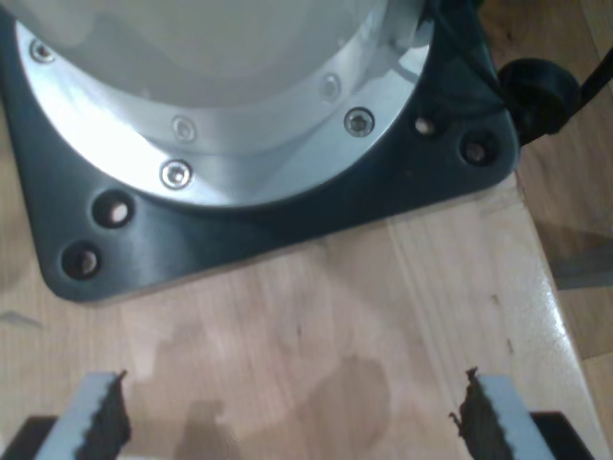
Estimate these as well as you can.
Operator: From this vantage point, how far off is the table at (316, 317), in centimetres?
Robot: About 17.5 centimetres
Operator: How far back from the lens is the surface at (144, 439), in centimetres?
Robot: About 17.1 centimetres
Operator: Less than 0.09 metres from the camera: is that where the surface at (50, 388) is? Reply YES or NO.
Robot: NO
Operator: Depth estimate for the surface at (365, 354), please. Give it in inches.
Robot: About 6.8 inches
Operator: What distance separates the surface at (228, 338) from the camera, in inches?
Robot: About 6.9 inches
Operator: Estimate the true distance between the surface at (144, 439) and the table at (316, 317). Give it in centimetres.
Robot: About 6.1 centimetres
